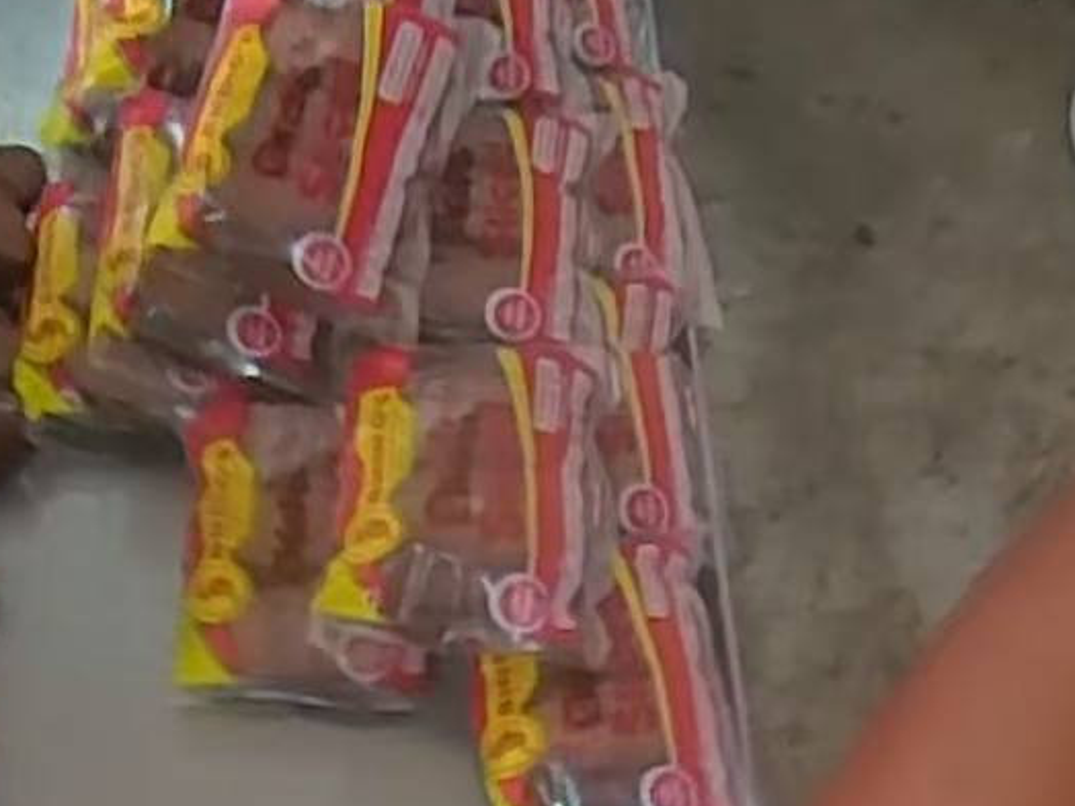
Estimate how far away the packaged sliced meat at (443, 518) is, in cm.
61.5
